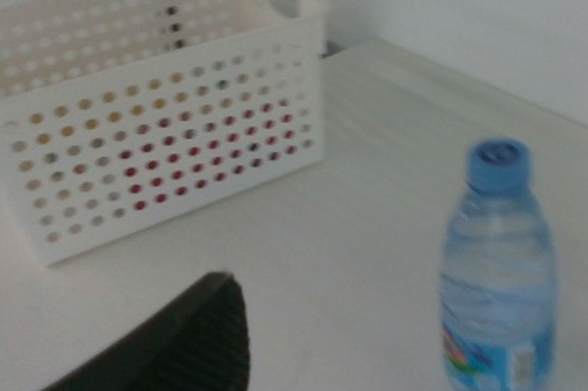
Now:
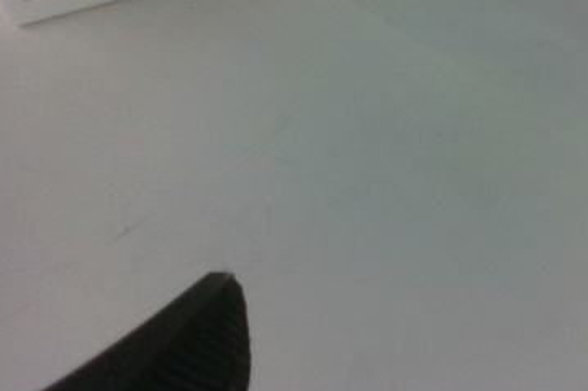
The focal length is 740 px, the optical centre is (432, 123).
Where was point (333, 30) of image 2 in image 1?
[361, 248]
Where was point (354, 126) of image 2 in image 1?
[383, 367]
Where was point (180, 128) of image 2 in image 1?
hidden
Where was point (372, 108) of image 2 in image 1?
[402, 343]
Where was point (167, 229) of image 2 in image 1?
out of view
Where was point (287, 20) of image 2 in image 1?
[314, 239]
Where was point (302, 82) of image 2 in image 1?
[328, 314]
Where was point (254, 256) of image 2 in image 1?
out of view
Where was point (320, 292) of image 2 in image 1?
out of view
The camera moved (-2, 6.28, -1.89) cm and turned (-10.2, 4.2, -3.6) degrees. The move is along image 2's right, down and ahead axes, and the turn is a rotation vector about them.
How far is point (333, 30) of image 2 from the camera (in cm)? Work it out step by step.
In image 1: (361, 248)
Lens distortion: small
Corrected for the turn = (361, 248) rotated by (10.2, -4.2, 3.6) degrees = (303, 109)
Shift in y = 109 - 30 = 79 px
Pixels from centre = 109 - 123 = -14 px
Depth = (focal length · move down - pixels from centre · move ahead) / shift = (740 · 6.28 - (-14) · (-1.89)) / 79 = (4647.2 - 26.46) / 79 = 4620.74 / 79 = 58.5 cm
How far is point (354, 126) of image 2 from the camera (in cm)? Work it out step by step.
In image 1: (383, 367)
Lens distortion: small
Corrected for the turn = (383, 367) rotated by (10.2, -4.2, 3.6) degrees = (320, 224)
Shift in y = 224 - 126 = 98 px
Pixels from centre = 224 - 123 = 101 px
Depth = (focal length · move down - pixels from centre · move ahead) / shift = (740 · 6.28 - 101 · (-1.89)) / 98 = (4647.2 - (-190.89)) / 98 = 4838.09 / 98 = 49.4 cm
